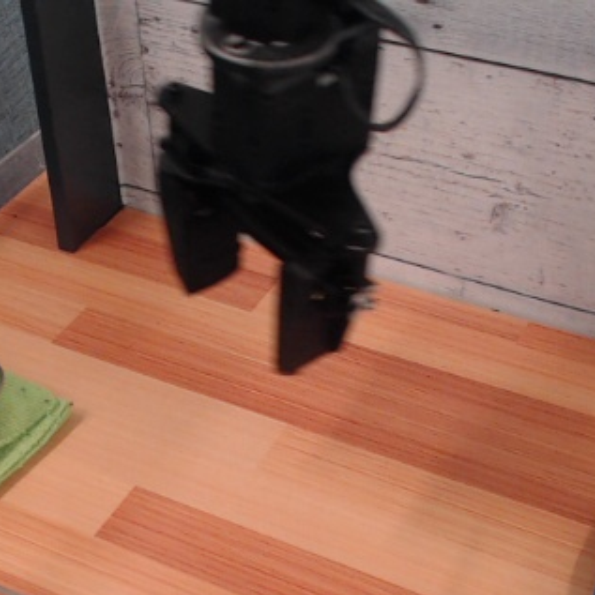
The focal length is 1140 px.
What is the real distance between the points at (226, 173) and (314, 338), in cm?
6.5
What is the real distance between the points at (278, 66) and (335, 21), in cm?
3.3
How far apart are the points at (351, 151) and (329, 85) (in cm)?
3.1
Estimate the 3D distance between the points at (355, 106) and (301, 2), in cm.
5.1
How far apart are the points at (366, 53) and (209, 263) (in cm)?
10.7
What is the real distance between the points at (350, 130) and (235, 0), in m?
0.061
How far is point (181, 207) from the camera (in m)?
0.390
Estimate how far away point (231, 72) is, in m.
0.319
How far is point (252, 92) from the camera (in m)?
0.329
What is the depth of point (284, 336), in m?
0.377
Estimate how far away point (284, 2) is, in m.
0.306
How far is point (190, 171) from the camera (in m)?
0.385
